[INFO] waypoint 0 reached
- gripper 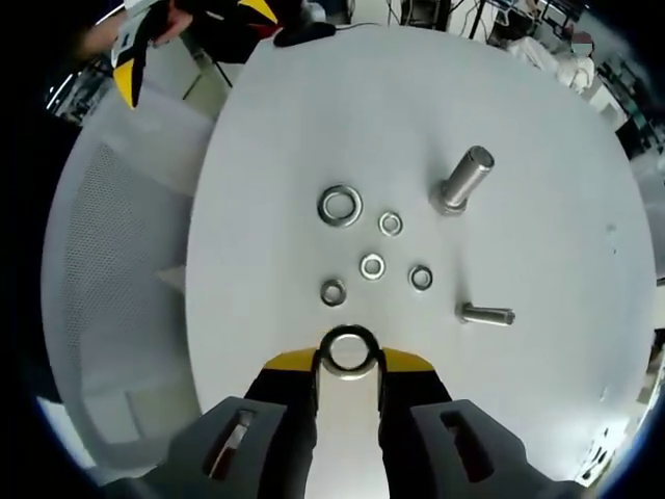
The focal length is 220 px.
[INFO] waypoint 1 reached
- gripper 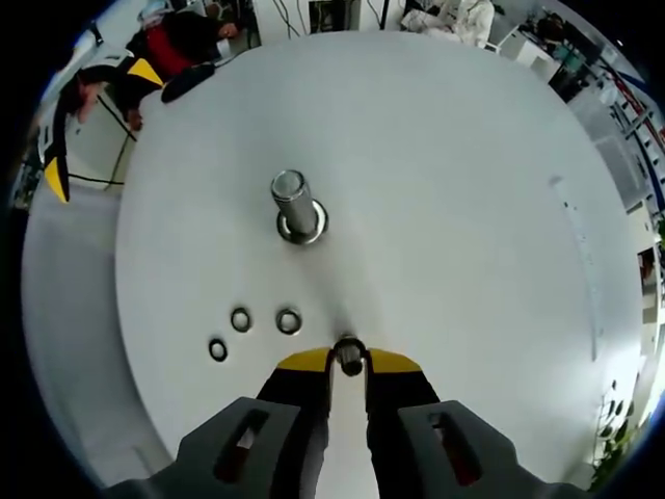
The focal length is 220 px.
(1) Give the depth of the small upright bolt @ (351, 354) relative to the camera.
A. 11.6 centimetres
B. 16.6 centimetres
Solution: A.
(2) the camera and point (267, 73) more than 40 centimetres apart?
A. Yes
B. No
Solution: B.
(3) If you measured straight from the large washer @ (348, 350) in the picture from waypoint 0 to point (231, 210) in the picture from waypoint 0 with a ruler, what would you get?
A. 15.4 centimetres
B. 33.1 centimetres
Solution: A.
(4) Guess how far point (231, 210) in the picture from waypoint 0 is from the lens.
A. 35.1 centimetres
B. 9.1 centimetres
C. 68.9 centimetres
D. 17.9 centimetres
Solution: D.
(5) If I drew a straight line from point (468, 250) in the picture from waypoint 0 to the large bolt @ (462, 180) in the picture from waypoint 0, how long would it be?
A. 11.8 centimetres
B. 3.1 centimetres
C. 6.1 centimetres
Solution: C.
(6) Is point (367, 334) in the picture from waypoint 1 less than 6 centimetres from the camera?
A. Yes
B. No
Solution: B.
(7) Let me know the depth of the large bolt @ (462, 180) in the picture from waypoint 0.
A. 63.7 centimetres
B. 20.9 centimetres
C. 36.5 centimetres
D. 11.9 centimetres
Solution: D.
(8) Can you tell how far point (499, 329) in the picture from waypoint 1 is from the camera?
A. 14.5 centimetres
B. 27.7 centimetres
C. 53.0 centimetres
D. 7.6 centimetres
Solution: A.
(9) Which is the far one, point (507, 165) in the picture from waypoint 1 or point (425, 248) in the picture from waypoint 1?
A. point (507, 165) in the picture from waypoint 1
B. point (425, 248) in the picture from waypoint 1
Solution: A.
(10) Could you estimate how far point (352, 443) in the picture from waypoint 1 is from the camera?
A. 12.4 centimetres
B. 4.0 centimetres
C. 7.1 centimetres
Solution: A.
